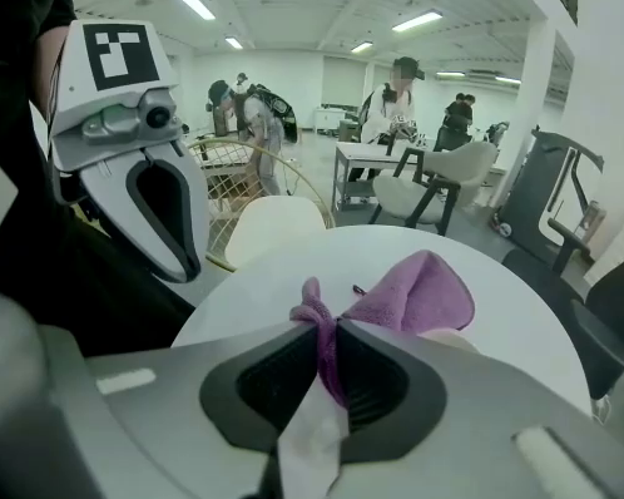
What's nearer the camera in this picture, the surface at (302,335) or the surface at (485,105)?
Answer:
The surface at (302,335), by the look of it.
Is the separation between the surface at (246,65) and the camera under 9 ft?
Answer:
Nope
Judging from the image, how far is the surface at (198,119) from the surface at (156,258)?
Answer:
It comes to 20.8 ft.
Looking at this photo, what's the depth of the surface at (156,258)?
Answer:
It's roughly 0.4 ft from the lens.
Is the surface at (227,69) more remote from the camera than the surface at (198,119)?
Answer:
Nope
